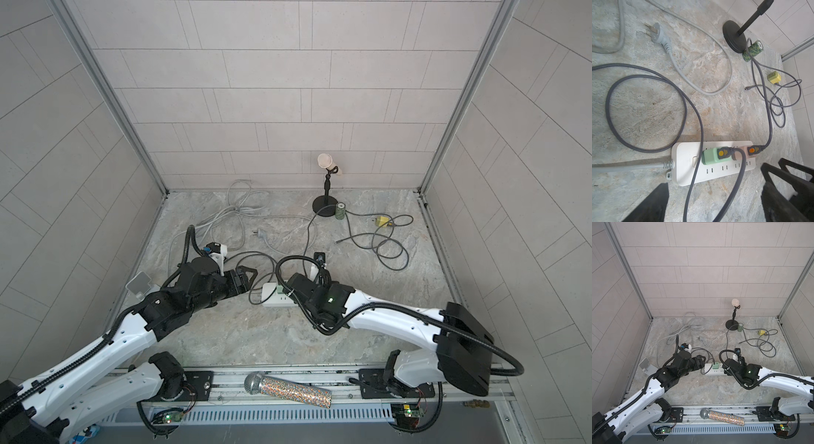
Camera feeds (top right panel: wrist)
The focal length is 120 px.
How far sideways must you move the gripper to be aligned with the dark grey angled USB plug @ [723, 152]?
0.016 m right
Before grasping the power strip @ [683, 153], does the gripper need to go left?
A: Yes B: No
A
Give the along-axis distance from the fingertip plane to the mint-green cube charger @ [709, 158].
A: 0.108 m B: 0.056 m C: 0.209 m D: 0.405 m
A
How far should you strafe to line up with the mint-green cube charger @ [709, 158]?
0.010 m left
